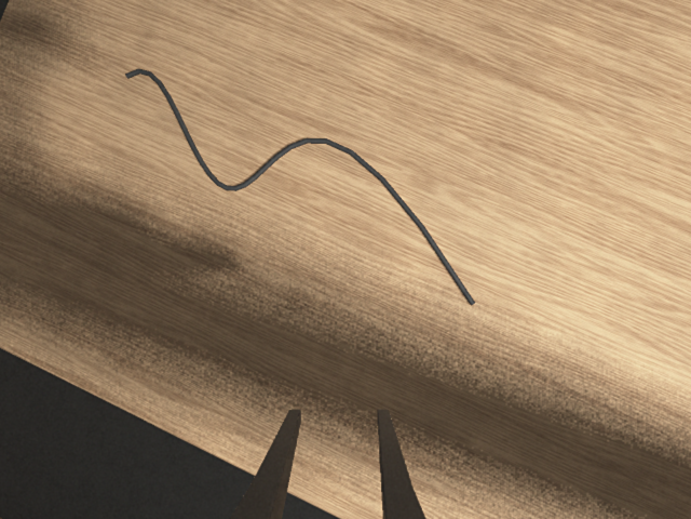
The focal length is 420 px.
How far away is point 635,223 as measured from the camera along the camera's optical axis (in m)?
0.33

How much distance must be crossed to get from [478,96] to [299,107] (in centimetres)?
14.9

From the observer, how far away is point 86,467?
3.739 feet

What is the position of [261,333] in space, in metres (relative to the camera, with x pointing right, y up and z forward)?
(-0.070, -0.063, 0.357)

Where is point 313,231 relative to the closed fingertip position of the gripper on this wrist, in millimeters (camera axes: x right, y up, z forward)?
(-24, 84, 188)

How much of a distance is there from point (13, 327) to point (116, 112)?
0.21m

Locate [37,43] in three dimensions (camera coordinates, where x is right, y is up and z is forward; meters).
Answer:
(-0.277, 0.194, 0.382)

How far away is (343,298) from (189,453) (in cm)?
98.8

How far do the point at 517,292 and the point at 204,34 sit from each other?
0.34m

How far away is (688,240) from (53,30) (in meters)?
0.56

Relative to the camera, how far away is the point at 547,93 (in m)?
0.34

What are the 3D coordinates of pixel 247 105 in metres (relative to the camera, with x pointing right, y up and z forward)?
(-0.083, 0.132, 0.363)

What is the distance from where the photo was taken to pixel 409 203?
34.8 cm

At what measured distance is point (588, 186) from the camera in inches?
13.18

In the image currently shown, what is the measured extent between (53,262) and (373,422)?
0.31 meters

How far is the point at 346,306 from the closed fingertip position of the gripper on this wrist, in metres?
0.18

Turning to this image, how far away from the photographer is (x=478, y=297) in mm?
341

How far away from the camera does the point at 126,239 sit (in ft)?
1.22

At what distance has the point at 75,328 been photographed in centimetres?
37.3

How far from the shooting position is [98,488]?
3.725 ft
